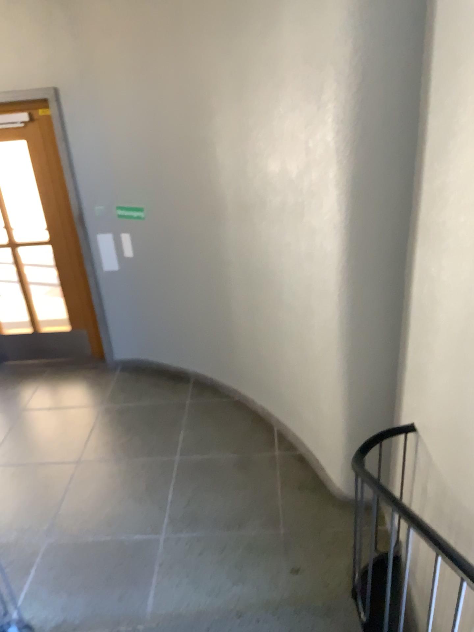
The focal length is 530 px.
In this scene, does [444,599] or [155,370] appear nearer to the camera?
[444,599]

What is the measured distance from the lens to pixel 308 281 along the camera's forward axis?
3160mm

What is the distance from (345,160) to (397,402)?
1353 mm

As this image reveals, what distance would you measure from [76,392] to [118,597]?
2124mm

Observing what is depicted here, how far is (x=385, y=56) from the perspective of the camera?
2.21 meters

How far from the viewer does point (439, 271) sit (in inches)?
84.8

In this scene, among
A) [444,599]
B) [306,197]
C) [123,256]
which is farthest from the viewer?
[123,256]

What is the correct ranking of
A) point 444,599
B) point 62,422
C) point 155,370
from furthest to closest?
point 155,370
point 62,422
point 444,599

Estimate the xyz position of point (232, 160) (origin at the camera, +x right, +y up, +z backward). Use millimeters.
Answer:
(-26, 983, -3492)

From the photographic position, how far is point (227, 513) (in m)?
3.32

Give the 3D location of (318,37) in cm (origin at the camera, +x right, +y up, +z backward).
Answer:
(38, 126, -245)

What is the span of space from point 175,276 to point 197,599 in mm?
2434

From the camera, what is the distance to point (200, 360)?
15.2 ft

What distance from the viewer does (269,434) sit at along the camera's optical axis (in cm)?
397

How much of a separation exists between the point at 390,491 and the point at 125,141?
3.09 meters

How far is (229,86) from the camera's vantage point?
3283 mm

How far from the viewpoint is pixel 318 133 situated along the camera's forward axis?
265cm

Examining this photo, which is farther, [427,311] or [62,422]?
[62,422]

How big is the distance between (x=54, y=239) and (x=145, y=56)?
1.83 m

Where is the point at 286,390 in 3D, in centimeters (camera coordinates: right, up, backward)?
(37, -59, -383)

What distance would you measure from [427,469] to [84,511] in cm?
220

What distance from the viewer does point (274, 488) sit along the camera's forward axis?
3475 millimetres

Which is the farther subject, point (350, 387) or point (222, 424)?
point (222, 424)
